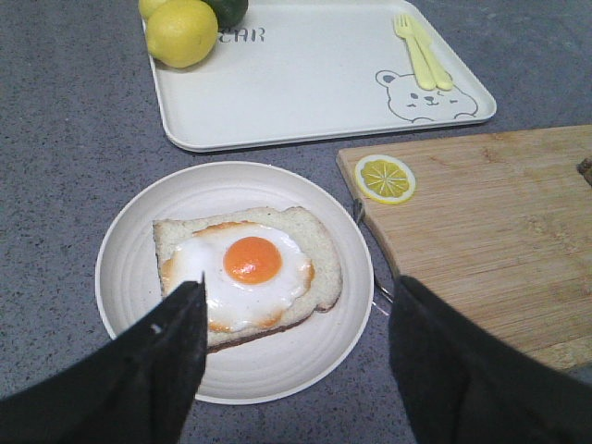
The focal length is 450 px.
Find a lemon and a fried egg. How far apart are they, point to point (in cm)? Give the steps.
Lemon: pixel (385, 179), depth ≈ 41.9 cm
Fried egg: pixel (255, 268), depth ≈ 32.8 cm
Difference in the image plane ≈ 13.1 cm
Depth difference = 41.9 - 32.8 = 9.1 cm
Straight-line distance = √(difference in the image plane² + depth difference²) = √(13.1² + 9.1²) = 16.0 cm
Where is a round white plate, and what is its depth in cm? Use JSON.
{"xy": [272, 367], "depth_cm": 30.9}
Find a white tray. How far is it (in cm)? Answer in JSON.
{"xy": [305, 71], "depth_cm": 53.7}
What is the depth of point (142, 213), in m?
0.35
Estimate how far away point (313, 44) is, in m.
0.57
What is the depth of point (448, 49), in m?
0.60
